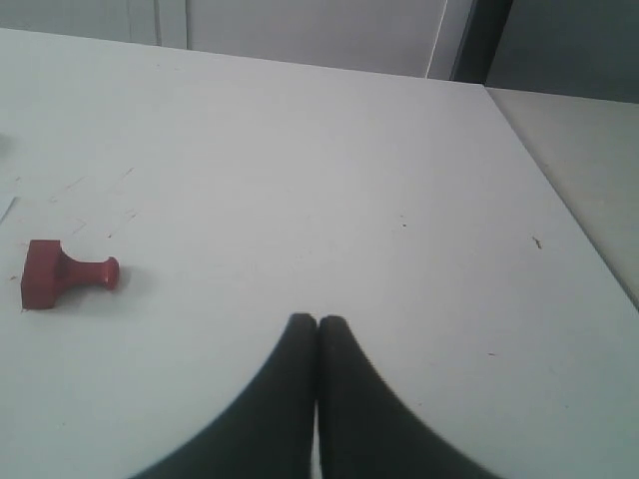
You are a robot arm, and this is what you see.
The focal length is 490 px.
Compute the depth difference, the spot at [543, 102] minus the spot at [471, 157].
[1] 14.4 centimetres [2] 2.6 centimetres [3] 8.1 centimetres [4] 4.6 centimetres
1
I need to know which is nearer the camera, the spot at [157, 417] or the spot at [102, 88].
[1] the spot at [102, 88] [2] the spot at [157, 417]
2
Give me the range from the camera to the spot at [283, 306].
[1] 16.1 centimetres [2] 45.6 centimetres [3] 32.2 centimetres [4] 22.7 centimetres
3
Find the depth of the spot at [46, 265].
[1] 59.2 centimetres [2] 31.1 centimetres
2
